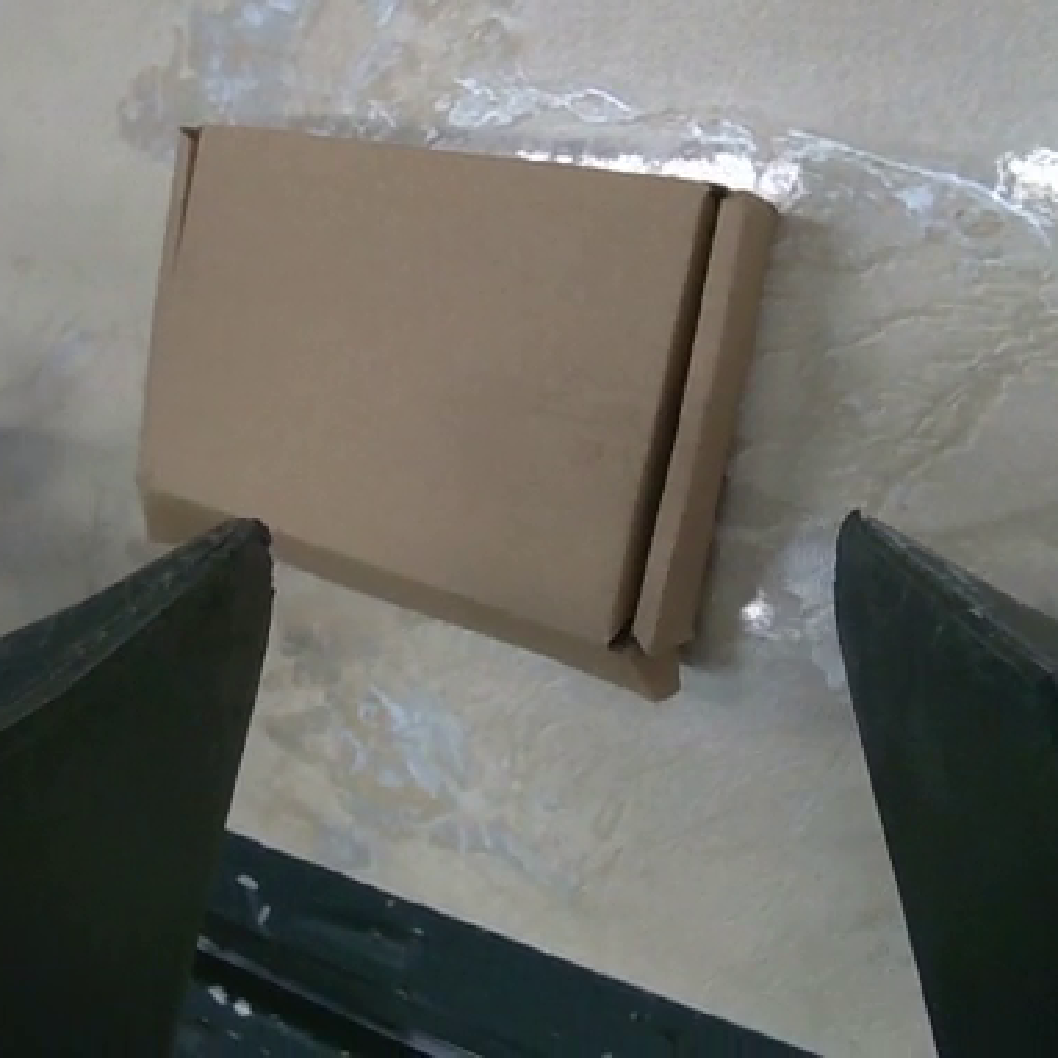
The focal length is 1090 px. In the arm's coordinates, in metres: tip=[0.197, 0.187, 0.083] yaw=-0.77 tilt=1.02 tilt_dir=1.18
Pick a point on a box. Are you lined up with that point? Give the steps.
Box: at (458, 366)
Spot straight below the gripper: (698, 519)
Gap right in the picture ≈ -0.043 m
Gap up in the picture ≈ 0.028 m
Picture right, in the arm's axes = (cos(yaw), sin(yaw)) = (cos(-0.77), sin(-0.77)) = (0.718, -0.696)
Picture up, in the arm's axes = (-sin(yaw), cos(yaw)) = (0.696, 0.718)
Move = gap right * picture right + gap up * picture up = -0.043 * (0.718, -0.696) + 0.028 * (0.696, 0.718) = (-0.011, 0.050) m
Goal = tip + move = (0.197, 0.187) + (-0.011, 0.050) = (0.186, 0.237) m
Length of the move = sqrt((-0.011)^2 + 0.050^2) = 0.051 m
Lined up (within 0.02 m)? 0.051 >= 0.02, so no
